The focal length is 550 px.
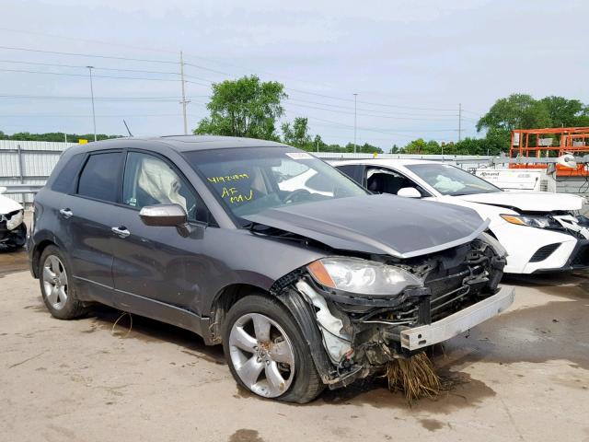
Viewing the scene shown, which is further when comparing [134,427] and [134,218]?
[134,218]

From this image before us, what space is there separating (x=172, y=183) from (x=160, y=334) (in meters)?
1.56

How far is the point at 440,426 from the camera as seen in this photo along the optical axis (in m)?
3.29

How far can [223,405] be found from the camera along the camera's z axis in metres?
3.63

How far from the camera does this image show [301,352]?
337 cm

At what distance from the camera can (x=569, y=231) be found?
6.48 metres

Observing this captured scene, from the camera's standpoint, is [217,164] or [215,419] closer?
[215,419]

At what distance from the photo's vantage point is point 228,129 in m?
68.4

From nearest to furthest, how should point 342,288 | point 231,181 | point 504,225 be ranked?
point 342,288
point 231,181
point 504,225

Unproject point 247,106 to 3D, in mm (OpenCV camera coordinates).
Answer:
(-5867, -14184, 68688)

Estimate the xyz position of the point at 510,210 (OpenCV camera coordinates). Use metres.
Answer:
(2.59, -0.13, 6.65)

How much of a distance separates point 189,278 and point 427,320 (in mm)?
1723

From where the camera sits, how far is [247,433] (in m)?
3.27

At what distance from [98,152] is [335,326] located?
10.4ft

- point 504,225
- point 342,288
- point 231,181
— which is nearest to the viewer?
point 342,288

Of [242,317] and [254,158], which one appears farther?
[254,158]

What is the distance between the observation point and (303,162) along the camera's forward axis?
507 cm

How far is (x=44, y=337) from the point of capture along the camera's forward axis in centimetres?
511

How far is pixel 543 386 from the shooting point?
390 cm

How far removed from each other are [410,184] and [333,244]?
4292mm

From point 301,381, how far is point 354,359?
1.21ft

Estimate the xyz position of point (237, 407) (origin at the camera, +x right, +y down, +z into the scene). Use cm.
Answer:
(-37, 121, 360)

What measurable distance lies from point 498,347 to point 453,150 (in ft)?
210
